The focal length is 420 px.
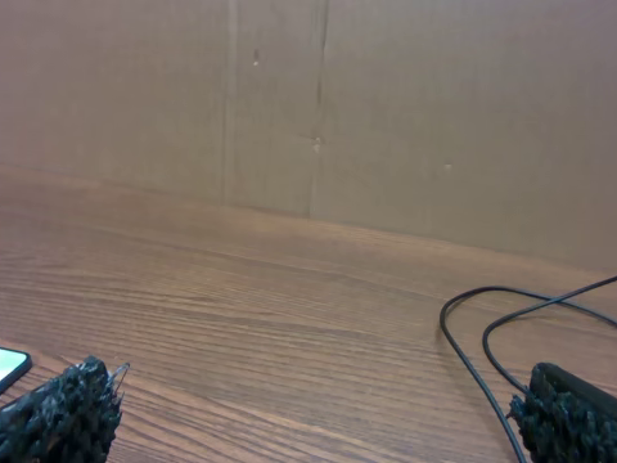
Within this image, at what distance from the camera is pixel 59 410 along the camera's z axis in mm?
76

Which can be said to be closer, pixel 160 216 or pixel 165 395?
pixel 165 395

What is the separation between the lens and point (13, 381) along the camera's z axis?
0.329 meters

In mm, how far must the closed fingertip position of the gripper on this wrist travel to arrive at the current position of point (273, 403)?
253

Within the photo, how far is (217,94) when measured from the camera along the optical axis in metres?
0.635

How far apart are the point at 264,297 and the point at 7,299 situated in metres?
0.255

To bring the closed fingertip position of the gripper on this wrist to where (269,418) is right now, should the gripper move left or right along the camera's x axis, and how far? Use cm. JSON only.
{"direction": "left", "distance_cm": 3.3}

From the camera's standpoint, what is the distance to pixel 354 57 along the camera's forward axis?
22.13 inches

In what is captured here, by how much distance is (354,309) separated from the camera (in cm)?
44.3

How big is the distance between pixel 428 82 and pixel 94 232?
490 mm

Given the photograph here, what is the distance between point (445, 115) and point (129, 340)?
1.519 ft

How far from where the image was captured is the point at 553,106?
51.2 cm

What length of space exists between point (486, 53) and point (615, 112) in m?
0.174

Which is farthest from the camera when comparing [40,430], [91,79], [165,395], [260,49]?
[91,79]

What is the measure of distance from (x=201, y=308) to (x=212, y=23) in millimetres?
413

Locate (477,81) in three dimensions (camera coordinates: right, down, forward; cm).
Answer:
(21.9, -19.4, 52.9)

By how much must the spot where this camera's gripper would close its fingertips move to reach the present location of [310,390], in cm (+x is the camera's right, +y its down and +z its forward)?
(-0.2, 9.5, 24.5)

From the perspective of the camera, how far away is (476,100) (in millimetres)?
537

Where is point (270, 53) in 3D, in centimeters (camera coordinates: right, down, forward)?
(-5.3, -25.2, 59.2)

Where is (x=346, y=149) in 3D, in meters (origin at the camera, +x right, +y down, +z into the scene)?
(0.056, -0.119, 0.609)

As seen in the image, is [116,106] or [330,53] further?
[116,106]

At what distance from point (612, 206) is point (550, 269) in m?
0.114

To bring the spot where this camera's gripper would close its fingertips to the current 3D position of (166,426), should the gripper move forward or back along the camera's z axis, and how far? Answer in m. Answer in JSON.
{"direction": "forward", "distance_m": 0.207}

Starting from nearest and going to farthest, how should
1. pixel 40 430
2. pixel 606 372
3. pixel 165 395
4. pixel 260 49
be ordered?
pixel 40 430, pixel 165 395, pixel 606 372, pixel 260 49

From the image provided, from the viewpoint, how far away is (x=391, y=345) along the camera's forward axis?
15.52 inches

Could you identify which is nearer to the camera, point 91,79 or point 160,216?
point 160,216

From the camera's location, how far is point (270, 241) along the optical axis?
58.0 cm
